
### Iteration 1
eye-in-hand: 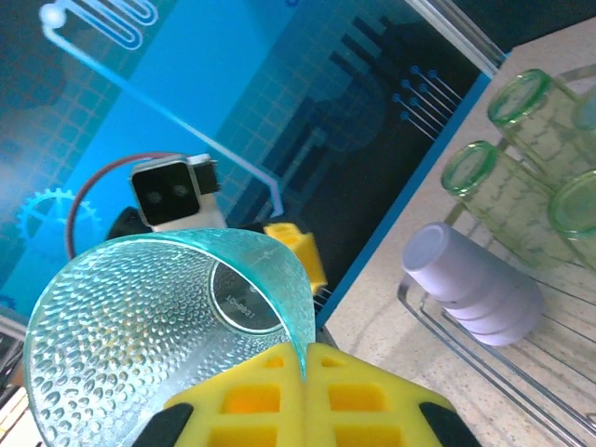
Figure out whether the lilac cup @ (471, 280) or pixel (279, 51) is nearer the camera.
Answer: The lilac cup @ (471, 280).
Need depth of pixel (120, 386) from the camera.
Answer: Roughly 12.2 centimeters.
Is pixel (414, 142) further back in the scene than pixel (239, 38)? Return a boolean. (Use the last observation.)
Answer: True
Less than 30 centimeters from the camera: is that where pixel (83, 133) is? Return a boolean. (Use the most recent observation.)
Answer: False

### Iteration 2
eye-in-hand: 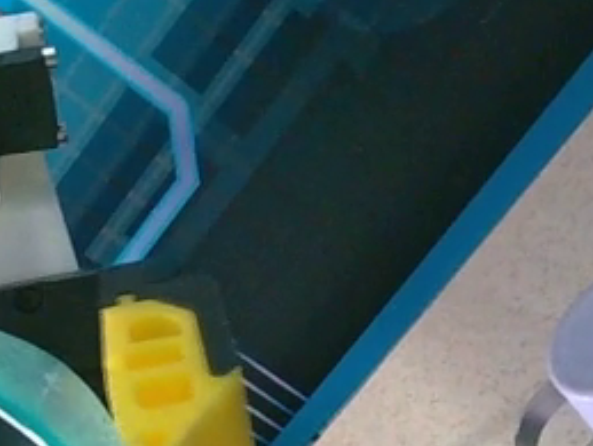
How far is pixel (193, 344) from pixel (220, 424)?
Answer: Roughly 2.2 centimeters.
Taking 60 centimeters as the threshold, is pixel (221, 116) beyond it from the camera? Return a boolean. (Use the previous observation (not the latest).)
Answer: True

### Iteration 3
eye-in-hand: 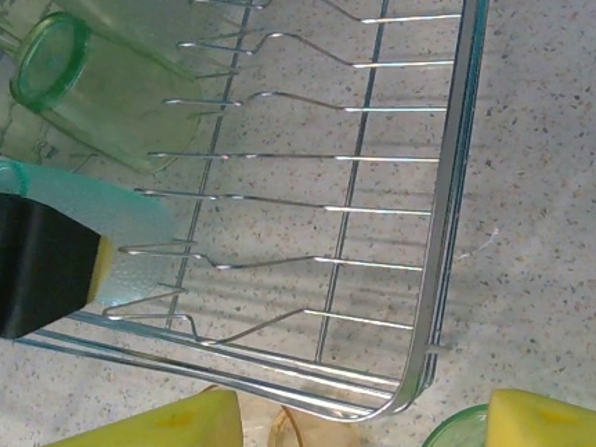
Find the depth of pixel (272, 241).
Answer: Roughly 35.8 centimeters.
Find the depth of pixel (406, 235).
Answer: Roughly 31.1 centimeters.
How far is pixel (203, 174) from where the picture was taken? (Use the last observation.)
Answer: Roughly 40.1 centimeters.
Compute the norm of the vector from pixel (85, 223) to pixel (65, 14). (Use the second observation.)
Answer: Roughly 16.8 centimeters.
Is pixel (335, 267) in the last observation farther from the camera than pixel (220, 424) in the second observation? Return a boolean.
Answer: True
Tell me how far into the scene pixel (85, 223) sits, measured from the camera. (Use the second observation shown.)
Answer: Roughly 74.2 centimeters.
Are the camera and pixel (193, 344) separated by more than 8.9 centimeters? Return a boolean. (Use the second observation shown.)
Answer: True
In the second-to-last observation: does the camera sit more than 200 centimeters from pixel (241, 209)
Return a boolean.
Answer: False
